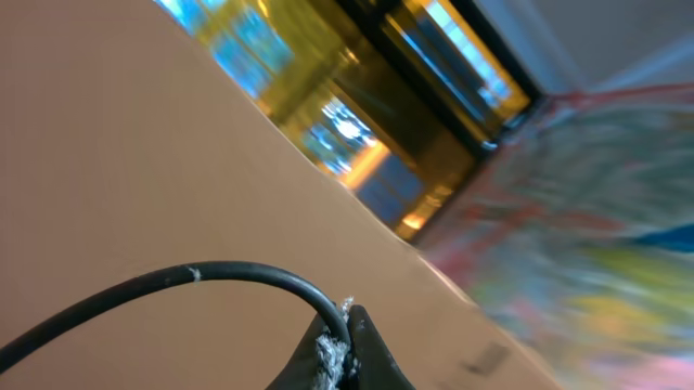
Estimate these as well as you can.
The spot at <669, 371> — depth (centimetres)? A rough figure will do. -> 86 cm
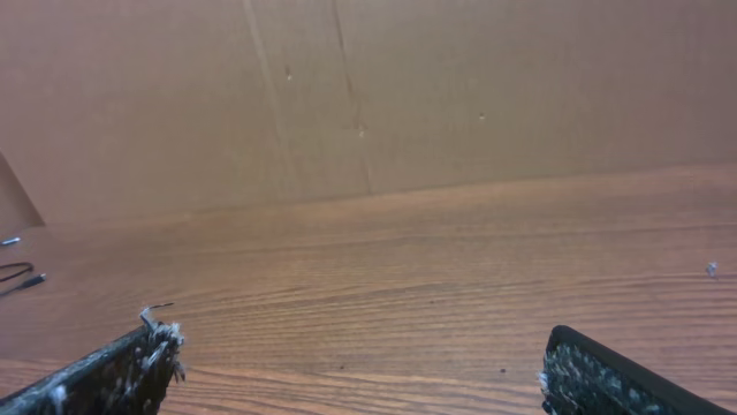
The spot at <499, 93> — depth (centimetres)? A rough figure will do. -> 55 cm
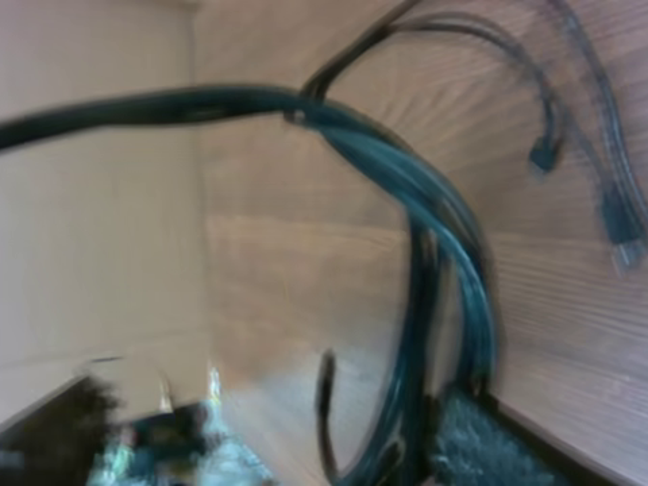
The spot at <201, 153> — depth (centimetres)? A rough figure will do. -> 82 cm
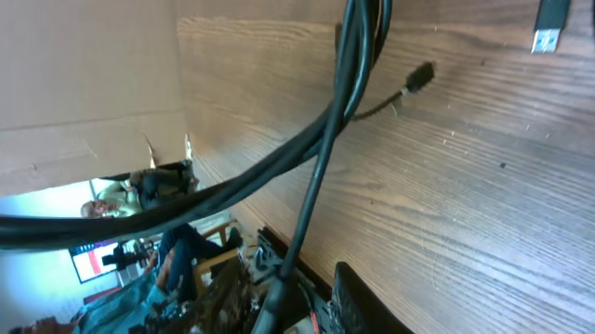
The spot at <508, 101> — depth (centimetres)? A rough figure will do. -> 22 cm
